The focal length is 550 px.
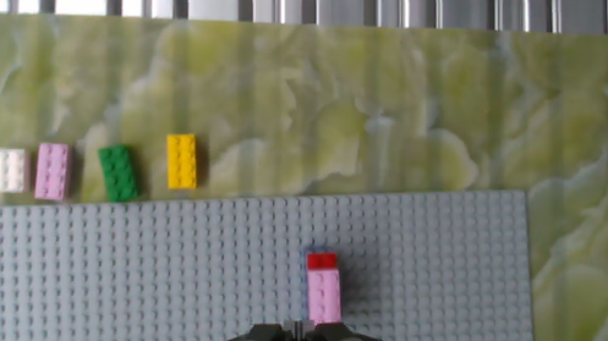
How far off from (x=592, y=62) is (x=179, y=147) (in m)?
0.271

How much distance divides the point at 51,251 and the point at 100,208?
0.037 meters

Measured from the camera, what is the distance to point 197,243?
13.22 inches

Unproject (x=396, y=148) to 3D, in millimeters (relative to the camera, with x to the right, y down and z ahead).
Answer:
(59, -14, 349)

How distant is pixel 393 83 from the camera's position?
0.352 meters

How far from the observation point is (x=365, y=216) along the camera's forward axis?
0.344 meters

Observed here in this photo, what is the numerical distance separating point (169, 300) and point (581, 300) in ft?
0.852

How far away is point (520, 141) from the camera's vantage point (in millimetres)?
356

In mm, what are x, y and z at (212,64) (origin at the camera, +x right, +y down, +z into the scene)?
(-57, -66, 344)

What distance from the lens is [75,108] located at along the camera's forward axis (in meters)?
0.336

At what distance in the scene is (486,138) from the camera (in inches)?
13.93

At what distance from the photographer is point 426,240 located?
0.345m

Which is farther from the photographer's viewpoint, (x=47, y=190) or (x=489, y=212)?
(x=489, y=212)

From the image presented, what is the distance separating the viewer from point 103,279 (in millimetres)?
331

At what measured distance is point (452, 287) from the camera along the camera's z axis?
13.59 inches

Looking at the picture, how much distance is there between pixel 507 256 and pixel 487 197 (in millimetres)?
39

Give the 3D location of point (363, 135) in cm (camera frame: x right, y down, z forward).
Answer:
(3.8, -2.2, 34.8)

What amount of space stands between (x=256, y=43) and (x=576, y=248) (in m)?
0.243

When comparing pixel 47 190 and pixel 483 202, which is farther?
pixel 483 202

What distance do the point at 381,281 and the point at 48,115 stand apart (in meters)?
0.226

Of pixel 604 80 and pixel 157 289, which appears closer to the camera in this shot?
pixel 157 289
